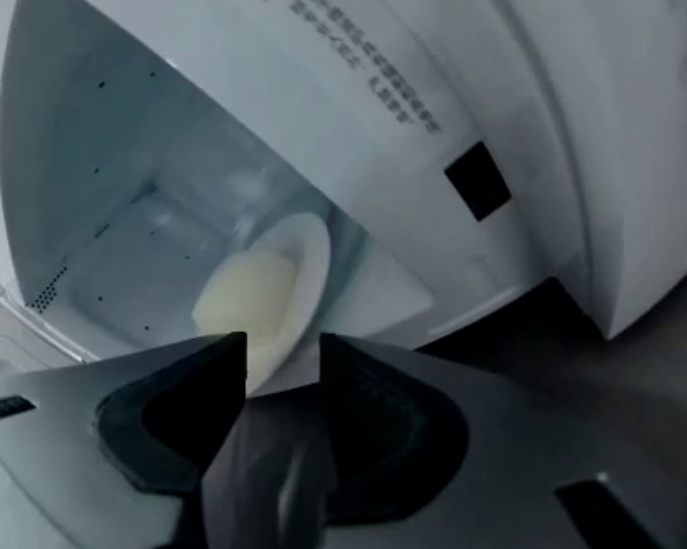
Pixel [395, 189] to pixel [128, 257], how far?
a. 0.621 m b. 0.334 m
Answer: b
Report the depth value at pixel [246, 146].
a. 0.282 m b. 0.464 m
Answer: a
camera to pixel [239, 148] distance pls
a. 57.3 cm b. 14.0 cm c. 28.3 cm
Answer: c
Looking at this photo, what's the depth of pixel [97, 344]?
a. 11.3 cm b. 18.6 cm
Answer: b
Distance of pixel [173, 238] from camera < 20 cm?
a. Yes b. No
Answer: b
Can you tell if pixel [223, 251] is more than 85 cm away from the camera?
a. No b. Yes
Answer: a
